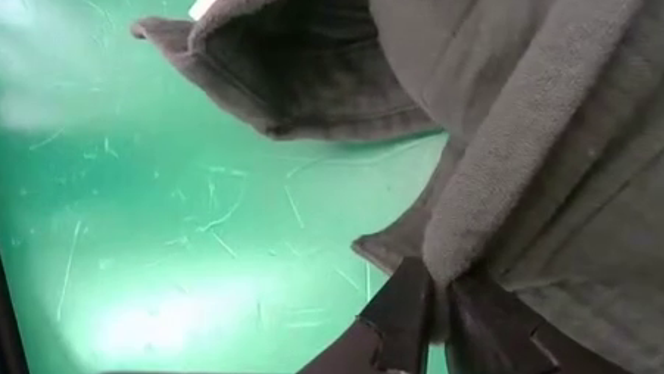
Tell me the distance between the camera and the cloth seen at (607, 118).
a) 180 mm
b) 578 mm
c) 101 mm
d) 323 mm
c
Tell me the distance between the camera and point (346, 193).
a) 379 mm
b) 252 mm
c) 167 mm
c
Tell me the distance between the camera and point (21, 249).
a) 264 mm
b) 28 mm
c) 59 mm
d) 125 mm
a
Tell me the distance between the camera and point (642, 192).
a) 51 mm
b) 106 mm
b
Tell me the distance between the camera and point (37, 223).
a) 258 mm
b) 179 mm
a
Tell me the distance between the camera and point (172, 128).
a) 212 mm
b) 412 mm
a
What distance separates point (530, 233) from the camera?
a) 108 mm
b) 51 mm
a
